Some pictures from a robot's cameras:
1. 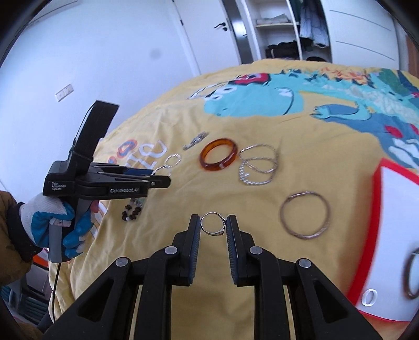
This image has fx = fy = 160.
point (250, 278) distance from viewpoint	2.6 in
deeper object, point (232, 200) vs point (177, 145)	point (177, 145)
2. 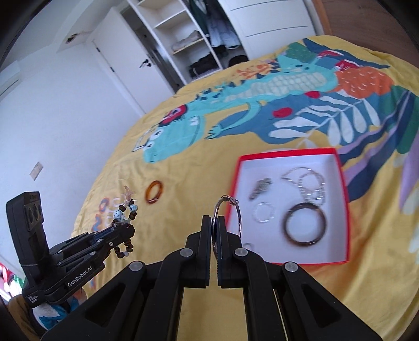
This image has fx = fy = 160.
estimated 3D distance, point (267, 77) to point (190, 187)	24.2 in
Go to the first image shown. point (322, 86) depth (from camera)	16.0 in
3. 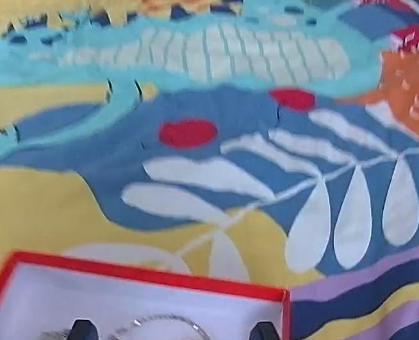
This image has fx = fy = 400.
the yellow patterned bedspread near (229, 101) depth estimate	18.3 in
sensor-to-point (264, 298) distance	9.8 in
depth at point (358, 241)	12.2 in
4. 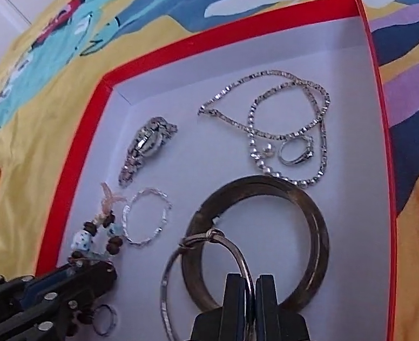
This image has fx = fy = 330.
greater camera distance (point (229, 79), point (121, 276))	point (229, 79)
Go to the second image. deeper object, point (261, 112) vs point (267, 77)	point (267, 77)
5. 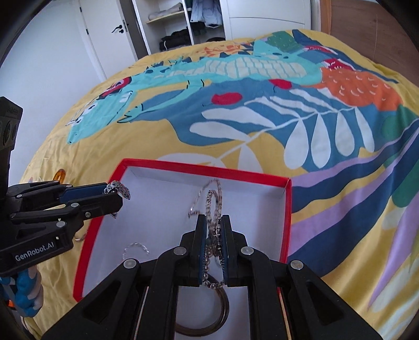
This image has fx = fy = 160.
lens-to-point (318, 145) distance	7.6 in
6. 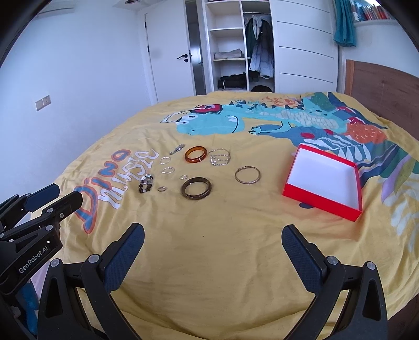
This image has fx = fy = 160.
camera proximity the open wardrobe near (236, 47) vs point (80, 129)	point (80, 129)
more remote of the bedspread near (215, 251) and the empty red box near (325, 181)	the empty red box
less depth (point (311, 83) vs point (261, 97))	point (261, 97)
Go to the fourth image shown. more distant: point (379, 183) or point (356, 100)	point (356, 100)
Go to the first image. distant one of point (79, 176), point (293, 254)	point (293, 254)
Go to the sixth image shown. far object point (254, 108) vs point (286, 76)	point (286, 76)
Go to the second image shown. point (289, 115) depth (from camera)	15.4 in
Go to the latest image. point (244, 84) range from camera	60.5 in
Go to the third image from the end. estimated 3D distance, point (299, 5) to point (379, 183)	4.5 in
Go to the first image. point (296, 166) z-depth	9.0 in
